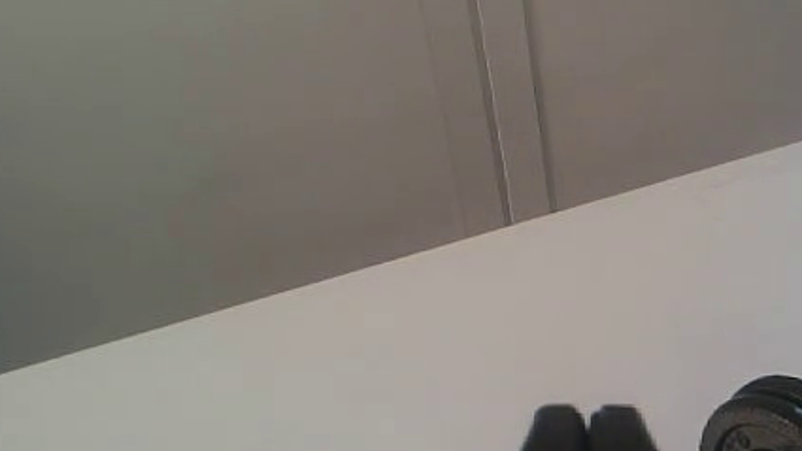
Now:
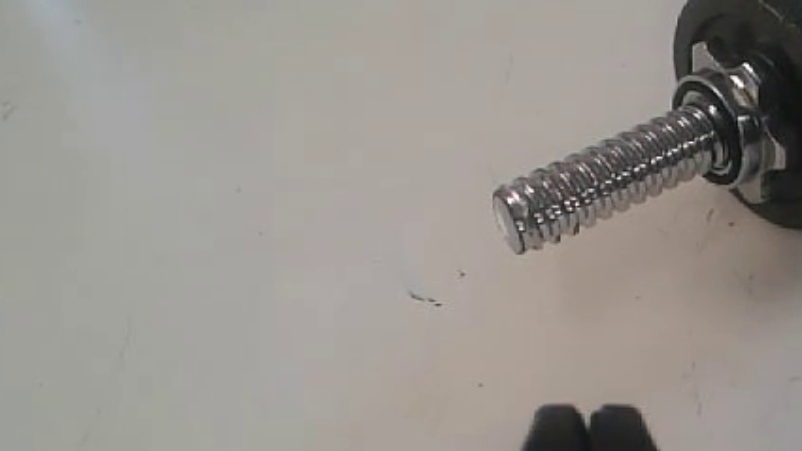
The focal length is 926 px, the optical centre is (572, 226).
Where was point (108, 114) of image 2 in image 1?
out of view
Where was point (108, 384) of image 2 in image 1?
out of view
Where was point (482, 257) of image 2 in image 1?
out of view
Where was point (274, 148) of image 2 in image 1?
out of view
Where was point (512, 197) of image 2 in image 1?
out of view
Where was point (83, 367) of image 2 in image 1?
out of view
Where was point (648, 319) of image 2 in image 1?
out of view
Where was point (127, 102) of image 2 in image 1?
out of view
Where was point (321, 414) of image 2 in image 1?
out of view
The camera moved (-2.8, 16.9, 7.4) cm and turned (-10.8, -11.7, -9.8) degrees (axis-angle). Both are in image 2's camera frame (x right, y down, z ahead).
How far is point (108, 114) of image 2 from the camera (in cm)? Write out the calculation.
Match in image 1: out of view, so can't triangulate
Depth by eye ~ 41.4 cm
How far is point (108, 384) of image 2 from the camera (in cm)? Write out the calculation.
Match in image 1: out of view, so can't triangulate
Depth by eye ~ 29.3 cm
